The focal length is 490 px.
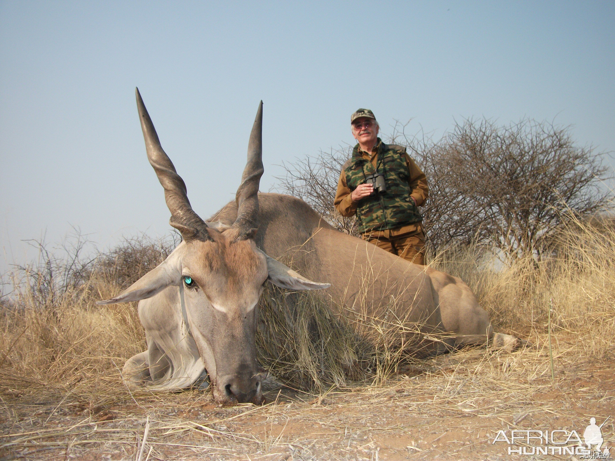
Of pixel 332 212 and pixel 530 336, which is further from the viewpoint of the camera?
pixel 332 212

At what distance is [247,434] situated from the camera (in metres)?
2.42

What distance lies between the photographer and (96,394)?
3088 mm

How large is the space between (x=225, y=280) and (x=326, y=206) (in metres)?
5.51

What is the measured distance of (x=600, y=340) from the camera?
386cm

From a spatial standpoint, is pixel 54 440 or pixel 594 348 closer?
pixel 54 440

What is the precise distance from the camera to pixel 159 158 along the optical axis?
3.46m

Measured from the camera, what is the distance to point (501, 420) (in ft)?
8.43

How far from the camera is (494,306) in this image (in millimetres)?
5828

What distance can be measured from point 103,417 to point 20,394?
0.86 m

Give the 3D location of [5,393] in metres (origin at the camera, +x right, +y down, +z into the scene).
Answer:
(-1.89, 1.02, 3.09)

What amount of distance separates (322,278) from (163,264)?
150 centimetres

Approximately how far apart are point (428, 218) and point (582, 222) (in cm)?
254

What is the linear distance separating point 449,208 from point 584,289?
3.63 m

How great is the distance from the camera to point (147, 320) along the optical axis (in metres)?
3.57

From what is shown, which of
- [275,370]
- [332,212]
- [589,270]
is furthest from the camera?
[332,212]

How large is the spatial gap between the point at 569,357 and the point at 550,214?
5353 millimetres

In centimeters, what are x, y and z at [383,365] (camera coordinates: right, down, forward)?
(57, 102, 374)

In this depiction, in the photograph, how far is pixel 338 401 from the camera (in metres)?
3.06

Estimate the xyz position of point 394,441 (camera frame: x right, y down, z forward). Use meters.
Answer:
(0.41, 1.00, 2.34)

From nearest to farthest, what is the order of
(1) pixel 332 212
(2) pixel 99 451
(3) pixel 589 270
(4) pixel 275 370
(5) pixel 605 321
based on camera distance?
1. (2) pixel 99 451
2. (4) pixel 275 370
3. (5) pixel 605 321
4. (3) pixel 589 270
5. (1) pixel 332 212

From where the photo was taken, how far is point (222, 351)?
2809mm

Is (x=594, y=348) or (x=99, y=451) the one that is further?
(x=594, y=348)
